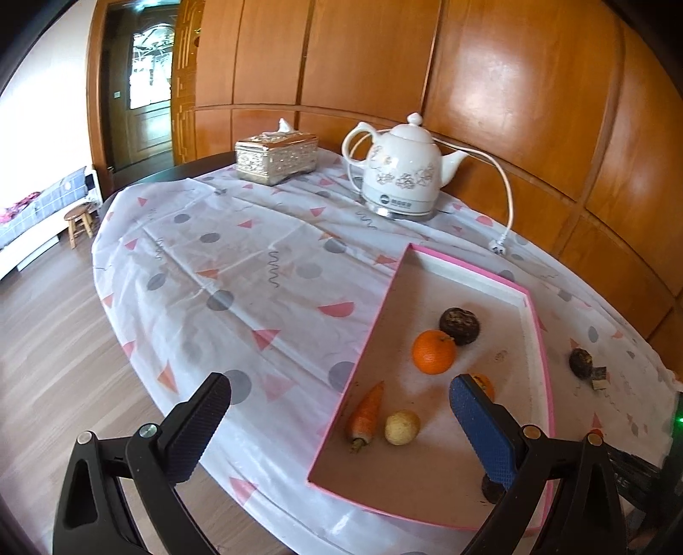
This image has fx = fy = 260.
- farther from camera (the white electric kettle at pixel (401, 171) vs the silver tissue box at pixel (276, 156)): the silver tissue box
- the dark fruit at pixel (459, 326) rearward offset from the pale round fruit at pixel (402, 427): 8cm
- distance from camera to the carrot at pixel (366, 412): 17cm
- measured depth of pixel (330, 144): 65cm
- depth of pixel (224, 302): 26cm
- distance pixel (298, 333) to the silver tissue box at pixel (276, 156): 43cm
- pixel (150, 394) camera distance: 20cm
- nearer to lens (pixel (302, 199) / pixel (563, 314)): pixel (563, 314)
